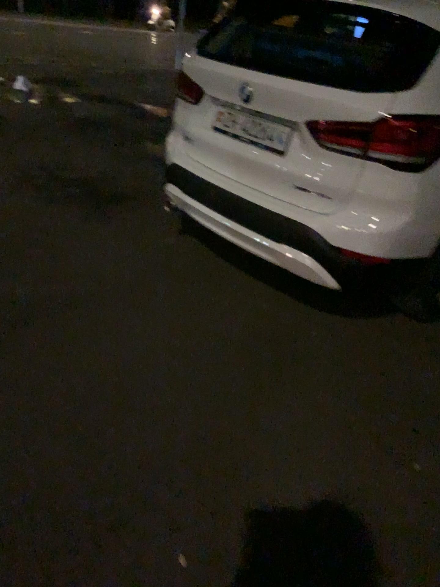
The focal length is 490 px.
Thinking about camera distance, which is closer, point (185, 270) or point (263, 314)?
point (263, 314)

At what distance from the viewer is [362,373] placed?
220 centimetres

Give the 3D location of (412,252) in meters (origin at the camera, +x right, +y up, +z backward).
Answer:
(0.81, 0.15, -2.06)

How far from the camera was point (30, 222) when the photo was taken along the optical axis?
3.12 meters

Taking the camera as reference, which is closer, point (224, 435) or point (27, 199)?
point (224, 435)

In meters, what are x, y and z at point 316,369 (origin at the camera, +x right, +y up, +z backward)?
(0.43, -0.37, -2.19)

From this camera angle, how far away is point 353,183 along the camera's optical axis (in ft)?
6.75

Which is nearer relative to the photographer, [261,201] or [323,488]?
[323,488]

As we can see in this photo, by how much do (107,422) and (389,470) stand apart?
1.01m

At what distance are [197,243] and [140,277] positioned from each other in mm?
636

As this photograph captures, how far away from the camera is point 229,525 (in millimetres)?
1460

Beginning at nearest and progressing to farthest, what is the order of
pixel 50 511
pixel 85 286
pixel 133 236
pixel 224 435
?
1. pixel 50 511
2. pixel 224 435
3. pixel 85 286
4. pixel 133 236

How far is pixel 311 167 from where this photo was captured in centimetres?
217

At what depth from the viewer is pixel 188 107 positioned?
9.19ft

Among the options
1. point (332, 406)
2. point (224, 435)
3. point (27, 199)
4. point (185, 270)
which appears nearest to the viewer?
point (224, 435)

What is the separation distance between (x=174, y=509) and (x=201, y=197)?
5.55 feet

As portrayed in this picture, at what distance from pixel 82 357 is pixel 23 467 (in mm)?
572

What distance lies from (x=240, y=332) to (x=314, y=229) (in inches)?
23.7

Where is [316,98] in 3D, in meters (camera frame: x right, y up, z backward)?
(0.40, 0.78, -2.03)

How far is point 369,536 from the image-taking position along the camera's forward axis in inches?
58.6

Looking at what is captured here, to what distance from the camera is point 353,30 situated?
2287 mm

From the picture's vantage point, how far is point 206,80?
257 cm

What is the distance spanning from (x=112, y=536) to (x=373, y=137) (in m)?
1.70
